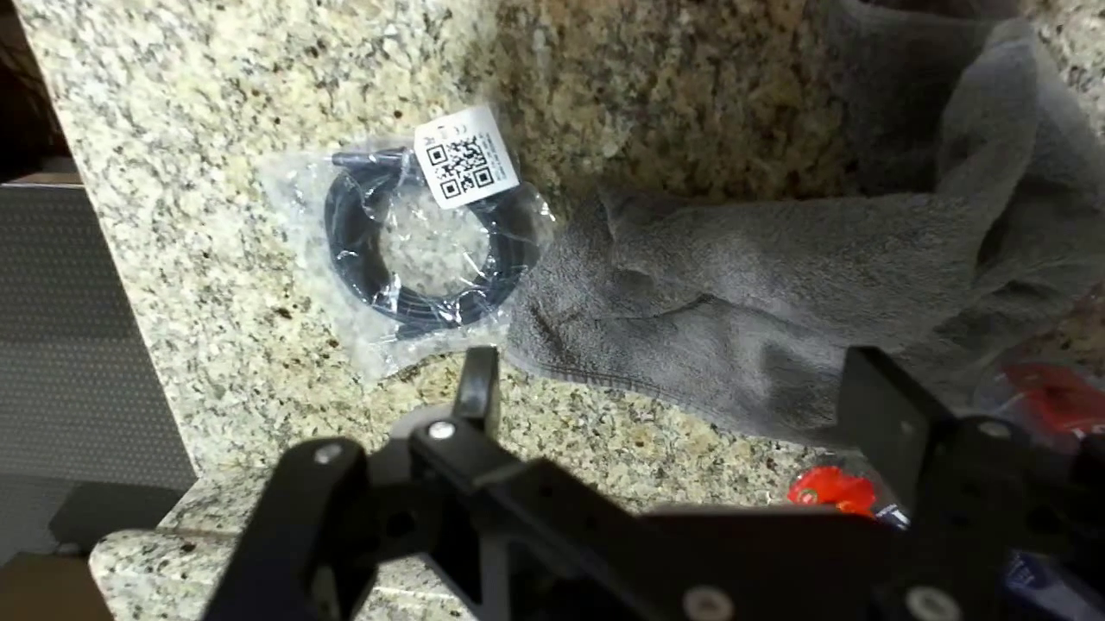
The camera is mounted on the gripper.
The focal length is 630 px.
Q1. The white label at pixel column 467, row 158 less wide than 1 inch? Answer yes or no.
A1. no

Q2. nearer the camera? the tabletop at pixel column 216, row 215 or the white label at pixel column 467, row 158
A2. Pretty sure it's the white label.

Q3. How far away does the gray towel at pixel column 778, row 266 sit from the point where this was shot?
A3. Close to 11.6 inches.

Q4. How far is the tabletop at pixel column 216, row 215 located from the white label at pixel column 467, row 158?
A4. They're about 8.1 inches apart.

